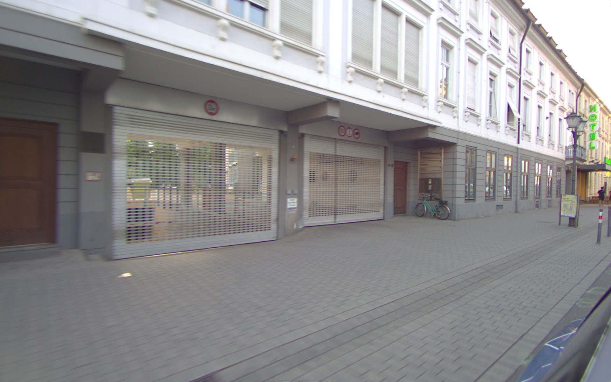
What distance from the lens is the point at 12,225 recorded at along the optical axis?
6.23m

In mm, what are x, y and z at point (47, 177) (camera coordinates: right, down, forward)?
(-5280, -205, 6567)

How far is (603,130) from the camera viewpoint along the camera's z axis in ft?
120

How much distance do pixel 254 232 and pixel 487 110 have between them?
519 inches

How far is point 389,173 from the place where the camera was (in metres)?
13.7

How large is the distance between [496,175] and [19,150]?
1905cm

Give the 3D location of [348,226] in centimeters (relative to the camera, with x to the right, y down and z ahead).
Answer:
(161, 128, 1074)

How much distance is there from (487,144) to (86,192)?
16518mm

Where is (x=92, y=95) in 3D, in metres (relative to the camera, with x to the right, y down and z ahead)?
(-4.47, -1.88, 6.76)

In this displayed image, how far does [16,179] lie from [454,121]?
46.9 ft

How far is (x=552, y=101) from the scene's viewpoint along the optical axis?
23.4 m

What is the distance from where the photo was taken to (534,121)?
20.7 meters

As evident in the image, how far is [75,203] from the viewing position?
674 centimetres

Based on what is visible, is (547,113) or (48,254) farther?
(547,113)

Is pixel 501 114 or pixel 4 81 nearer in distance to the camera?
pixel 4 81

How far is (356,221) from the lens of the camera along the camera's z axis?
40.2 ft

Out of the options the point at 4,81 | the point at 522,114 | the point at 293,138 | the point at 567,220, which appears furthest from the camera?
the point at 522,114

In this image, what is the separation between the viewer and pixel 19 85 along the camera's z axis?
241 inches

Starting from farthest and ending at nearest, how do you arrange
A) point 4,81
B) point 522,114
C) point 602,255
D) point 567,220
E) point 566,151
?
point 566,151, point 522,114, point 567,220, point 602,255, point 4,81

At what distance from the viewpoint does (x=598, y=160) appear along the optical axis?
116ft

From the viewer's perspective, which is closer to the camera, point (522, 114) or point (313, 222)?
point (313, 222)

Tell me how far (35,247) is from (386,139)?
38.9 ft

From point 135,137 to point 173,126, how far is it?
94cm
